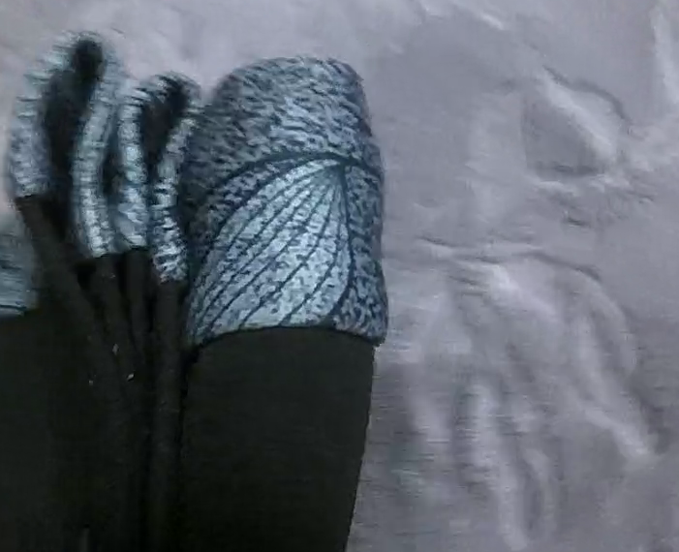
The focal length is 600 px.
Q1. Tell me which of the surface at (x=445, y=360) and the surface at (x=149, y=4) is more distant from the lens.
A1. surface at (x=149, y=4)

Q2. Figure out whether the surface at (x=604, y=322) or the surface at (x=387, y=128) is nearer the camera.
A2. surface at (x=604, y=322)

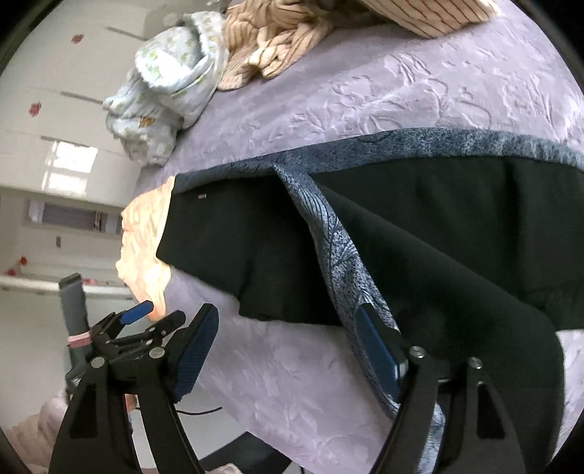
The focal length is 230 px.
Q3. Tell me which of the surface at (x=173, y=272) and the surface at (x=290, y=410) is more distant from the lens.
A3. surface at (x=173, y=272)

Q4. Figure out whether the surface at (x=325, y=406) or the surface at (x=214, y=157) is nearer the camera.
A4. surface at (x=325, y=406)

